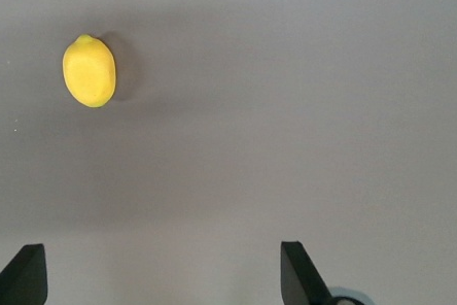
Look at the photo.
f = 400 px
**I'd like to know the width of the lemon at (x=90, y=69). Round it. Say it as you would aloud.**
Six centimetres

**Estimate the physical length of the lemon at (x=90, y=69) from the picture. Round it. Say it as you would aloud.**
Nine centimetres

